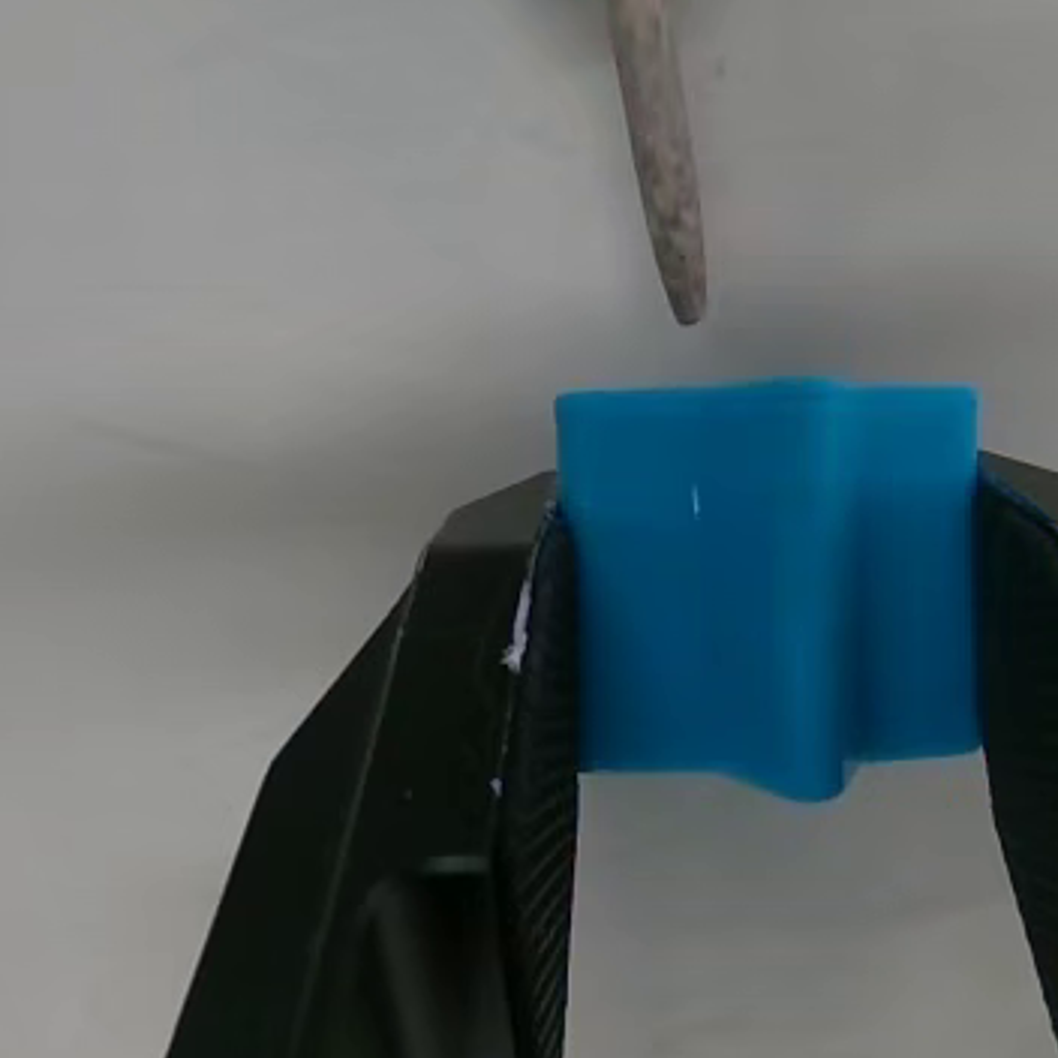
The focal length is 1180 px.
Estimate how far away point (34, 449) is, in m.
0.105
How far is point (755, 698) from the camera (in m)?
0.084
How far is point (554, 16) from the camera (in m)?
0.110
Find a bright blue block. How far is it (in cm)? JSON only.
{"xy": [767, 530], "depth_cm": 8.3}
